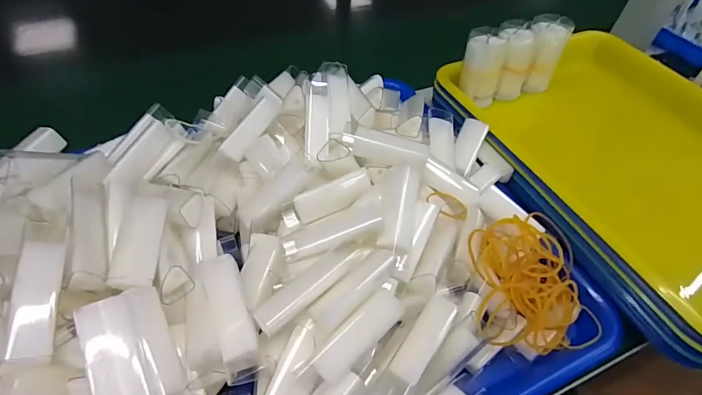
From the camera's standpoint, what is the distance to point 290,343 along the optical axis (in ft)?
0.721

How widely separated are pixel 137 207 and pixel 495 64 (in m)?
0.331

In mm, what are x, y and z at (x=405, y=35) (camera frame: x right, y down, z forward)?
(337, -996, 2516)

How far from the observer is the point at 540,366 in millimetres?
281

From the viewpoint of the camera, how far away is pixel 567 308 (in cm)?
28.5

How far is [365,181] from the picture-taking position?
0.287 metres

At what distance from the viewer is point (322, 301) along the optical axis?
0.225 metres

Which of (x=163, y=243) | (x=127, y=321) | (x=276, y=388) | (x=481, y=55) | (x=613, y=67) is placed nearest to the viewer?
(x=127, y=321)

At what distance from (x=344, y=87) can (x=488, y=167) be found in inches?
5.50

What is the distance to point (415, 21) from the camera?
2468 mm

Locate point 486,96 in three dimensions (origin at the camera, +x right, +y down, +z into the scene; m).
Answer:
(0.137, -0.103, 0.414)

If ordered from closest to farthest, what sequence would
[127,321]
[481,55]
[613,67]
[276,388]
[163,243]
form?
1. [127,321]
2. [276,388]
3. [163,243]
4. [481,55]
5. [613,67]

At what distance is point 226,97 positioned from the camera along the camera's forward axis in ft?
1.142

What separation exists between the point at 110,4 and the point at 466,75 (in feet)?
6.101

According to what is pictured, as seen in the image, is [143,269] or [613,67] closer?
[143,269]

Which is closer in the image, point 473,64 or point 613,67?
point 473,64

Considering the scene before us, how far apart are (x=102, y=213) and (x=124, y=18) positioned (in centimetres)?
187.6

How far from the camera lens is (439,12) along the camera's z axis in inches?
96.77

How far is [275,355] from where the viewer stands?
21.4 cm

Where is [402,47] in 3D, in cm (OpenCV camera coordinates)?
(31.9, -93.7, 254.5)

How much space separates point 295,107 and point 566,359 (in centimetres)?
26.2

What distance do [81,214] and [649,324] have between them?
362 millimetres
